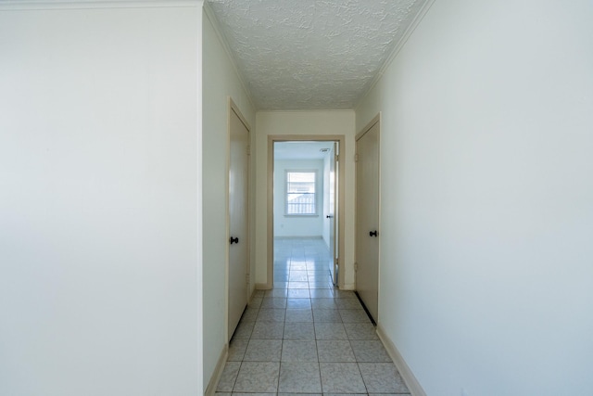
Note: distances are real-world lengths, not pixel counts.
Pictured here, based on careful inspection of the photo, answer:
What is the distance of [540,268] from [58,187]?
222 cm

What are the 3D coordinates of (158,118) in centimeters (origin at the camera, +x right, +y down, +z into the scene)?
(-78, -45, 148)

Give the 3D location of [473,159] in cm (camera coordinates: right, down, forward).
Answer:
(75, -16, 109)

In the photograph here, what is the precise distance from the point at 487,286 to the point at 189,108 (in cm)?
166

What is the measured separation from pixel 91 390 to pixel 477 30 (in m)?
2.66

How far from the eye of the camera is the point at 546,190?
77cm

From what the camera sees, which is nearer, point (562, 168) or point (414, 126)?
point (562, 168)

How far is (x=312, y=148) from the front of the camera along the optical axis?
6047 mm

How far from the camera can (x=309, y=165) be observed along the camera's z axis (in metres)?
7.80

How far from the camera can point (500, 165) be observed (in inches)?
37.0

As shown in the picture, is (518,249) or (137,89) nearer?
(518,249)

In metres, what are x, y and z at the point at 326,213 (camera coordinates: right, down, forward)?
(0.77, 0.40, 6.62)

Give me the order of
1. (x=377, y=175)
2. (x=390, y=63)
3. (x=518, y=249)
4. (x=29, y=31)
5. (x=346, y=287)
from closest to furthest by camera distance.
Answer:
(x=518, y=249) < (x=29, y=31) < (x=390, y=63) < (x=377, y=175) < (x=346, y=287)

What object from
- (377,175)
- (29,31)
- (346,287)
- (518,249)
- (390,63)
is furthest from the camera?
(346,287)

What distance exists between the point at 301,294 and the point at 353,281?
2.36 ft

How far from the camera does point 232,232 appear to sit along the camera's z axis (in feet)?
7.19

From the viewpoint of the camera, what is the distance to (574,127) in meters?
0.69

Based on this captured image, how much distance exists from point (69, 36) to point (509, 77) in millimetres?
2169

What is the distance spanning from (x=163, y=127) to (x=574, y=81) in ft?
5.57

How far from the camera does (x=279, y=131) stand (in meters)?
3.44

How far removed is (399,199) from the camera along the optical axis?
6.22 ft

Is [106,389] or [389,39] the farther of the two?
[389,39]

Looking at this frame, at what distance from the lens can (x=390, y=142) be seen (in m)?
2.08
